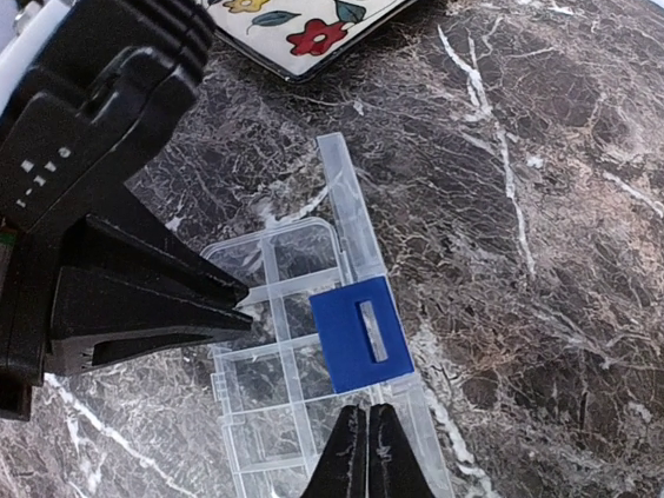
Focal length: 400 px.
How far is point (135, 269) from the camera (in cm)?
12.1
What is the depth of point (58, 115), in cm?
4.1
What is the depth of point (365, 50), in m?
0.239
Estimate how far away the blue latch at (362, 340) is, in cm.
9.5
